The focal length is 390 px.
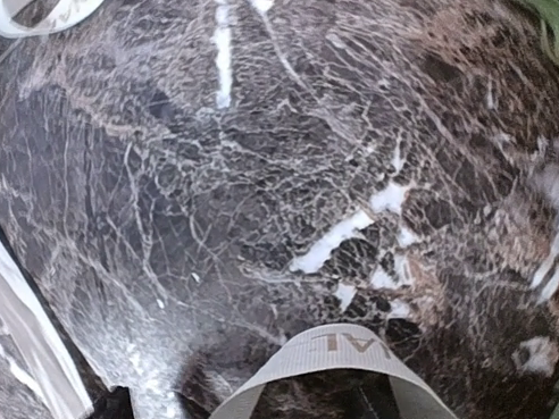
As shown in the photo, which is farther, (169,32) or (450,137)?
(169,32)

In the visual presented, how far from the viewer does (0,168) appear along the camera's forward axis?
130mm

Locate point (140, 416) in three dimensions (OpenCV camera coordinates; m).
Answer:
(-0.030, 0.047, 0.075)

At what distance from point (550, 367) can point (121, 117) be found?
16.0cm

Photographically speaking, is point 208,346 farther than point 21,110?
No

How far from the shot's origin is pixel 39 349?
0.377ft

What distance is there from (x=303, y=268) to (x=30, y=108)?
4.92 inches

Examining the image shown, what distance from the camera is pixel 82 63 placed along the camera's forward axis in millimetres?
131

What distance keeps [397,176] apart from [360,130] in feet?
0.06

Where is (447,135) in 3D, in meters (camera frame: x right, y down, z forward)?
(0.049, -0.021, 0.106)

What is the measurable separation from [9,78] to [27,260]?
0.278ft

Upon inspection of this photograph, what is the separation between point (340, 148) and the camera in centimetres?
11.0

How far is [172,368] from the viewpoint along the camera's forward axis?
107 millimetres

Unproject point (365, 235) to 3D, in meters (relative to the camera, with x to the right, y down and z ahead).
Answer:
(0.024, 0.007, 0.106)

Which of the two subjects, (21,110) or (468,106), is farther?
(21,110)

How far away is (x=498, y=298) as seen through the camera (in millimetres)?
97

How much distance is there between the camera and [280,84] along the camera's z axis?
0.12 meters

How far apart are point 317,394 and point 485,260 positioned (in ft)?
0.20

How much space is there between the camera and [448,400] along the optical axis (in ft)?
0.31

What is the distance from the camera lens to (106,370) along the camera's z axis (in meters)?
0.11

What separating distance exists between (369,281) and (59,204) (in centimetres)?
10.6
